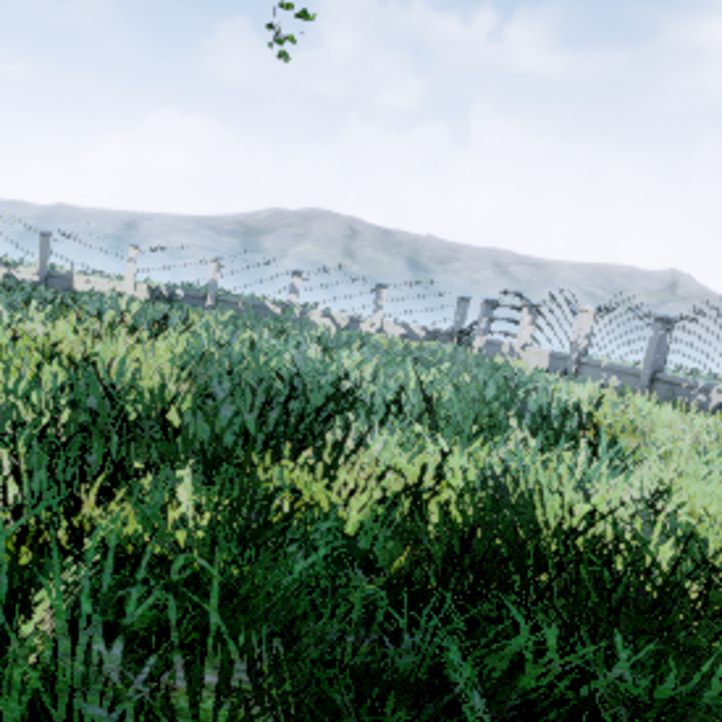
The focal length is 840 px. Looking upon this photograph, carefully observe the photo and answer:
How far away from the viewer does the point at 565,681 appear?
372cm

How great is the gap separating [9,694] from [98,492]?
2.70 meters

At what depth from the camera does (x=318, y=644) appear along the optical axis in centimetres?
369

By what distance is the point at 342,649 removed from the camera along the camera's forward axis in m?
3.52

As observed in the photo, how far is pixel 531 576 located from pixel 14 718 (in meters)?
2.65

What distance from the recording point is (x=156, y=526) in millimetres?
5013

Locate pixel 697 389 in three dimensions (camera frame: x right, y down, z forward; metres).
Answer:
(7.08, 0.73, 19.48)

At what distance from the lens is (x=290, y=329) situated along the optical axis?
2389cm

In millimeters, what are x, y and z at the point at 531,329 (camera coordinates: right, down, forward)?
(5081, -845, 27363)

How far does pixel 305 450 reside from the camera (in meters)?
7.15

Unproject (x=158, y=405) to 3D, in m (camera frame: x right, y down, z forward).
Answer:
(-2.00, 0.46, 7.98)

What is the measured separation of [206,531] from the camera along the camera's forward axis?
499 cm

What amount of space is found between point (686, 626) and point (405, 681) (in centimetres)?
166

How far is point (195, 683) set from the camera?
295 cm

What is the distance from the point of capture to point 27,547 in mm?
4358

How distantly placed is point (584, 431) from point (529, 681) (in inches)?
245

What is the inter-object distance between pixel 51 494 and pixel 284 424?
3005 millimetres
